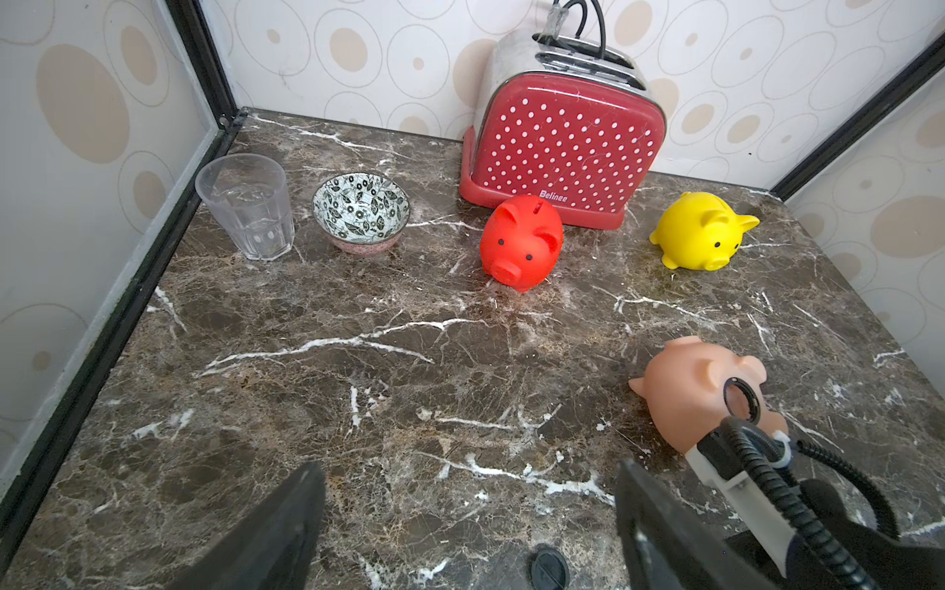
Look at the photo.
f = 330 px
### Relative to the hand, does the red piggy bank located at <523, 234> fall on the left or right?
right

### Relative to the claw's center line in the wrist camera, how far up or down is the red polka-dot toaster located at <562, 140> (metres)?
up 0.061m

### What is the Euclidean distance from the gripper fingertips to the peach-pink piggy bank located at <680, 386> (metres)?
0.323m

### What's the along-axis gap between the gripper tips and the red polka-dot toaster located at <562, 140> (metres)?
0.417m

### teleop check: sideways distance from claw to the red polka-dot toaster located at <562, 140> (metres)?
right 0.127m

### What's the approach distance from the fingertips to the red piggy bank located at <523, 234> (metres)?
0.311m

